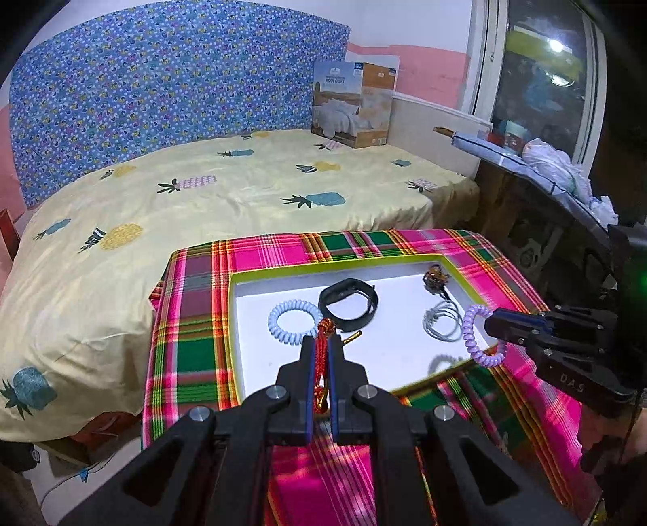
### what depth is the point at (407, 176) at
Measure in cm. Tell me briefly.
Around 94.4 centimetres.

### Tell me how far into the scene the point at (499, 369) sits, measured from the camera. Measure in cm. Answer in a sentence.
The camera is 21.9 centimetres from the point at (499, 369).

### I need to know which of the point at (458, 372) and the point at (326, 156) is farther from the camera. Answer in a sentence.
It would be the point at (326, 156).

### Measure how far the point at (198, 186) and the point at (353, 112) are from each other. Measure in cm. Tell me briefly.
Estimated: 93.5 centimetres.

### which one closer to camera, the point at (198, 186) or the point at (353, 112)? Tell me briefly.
Looks like the point at (198, 186).

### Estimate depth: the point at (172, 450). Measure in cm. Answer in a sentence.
It's roughly 5.0 centimetres from the lens.

